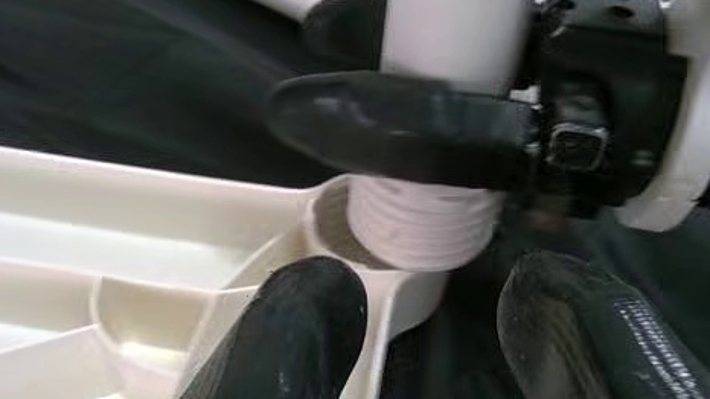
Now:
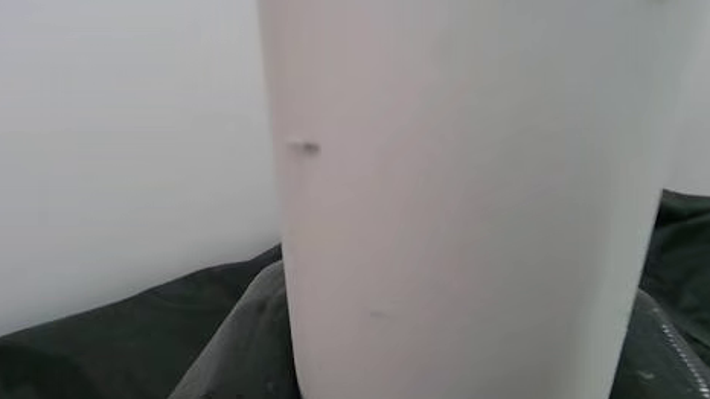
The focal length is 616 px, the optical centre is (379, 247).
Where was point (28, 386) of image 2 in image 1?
out of view
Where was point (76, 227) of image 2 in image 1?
out of view
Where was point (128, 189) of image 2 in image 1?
out of view
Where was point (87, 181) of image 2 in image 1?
out of view
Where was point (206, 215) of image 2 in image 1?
out of view
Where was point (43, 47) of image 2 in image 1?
out of view
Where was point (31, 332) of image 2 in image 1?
out of view
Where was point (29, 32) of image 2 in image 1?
out of view
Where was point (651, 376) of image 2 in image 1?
on the gripper
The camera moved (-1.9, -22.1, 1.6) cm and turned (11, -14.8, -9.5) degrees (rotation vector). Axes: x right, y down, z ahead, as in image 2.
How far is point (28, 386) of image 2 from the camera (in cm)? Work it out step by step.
Same point in image 1: out of view, so can't triangulate
Estimated depth: about 45.7 cm
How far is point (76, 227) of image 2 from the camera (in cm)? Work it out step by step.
Same point in image 1: out of view, so can't triangulate
Estimated depth: about 46.3 cm
